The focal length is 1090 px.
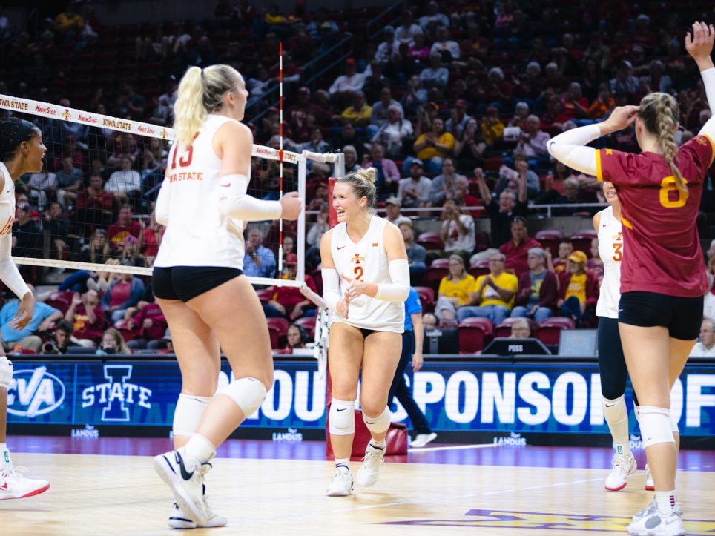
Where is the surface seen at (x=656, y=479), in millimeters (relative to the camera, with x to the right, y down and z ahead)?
(1274, 902, 4614)

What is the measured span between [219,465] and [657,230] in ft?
15.5

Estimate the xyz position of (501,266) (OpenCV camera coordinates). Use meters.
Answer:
(1.81, -0.02, 13.59)

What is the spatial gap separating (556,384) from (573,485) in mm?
4488

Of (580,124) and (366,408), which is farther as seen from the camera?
(580,124)

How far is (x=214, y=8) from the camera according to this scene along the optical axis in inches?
934

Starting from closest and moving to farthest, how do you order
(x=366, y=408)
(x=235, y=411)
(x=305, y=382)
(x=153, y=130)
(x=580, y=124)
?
(x=235, y=411), (x=366, y=408), (x=153, y=130), (x=305, y=382), (x=580, y=124)

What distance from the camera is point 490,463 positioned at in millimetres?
8952

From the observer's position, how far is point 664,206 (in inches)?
186

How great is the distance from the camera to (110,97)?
21.8 meters

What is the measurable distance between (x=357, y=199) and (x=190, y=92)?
201 centimetres

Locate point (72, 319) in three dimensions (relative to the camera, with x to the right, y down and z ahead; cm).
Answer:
(-389, 71, 1500)

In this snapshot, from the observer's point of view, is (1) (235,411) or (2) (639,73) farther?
(2) (639,73)

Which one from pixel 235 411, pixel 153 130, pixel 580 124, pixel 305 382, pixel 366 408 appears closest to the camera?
pixel 235 411

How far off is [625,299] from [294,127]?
14435 mm

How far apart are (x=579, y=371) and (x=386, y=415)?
5111mm

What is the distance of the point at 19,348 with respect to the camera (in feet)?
46.9

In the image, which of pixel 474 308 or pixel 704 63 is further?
pixel 474 308

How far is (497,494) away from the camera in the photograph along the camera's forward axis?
637 centimetres

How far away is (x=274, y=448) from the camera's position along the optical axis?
35.9 feet

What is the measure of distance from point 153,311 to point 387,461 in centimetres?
657

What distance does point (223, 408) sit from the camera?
4521 millimetres

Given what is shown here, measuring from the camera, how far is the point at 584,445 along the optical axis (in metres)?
11.4
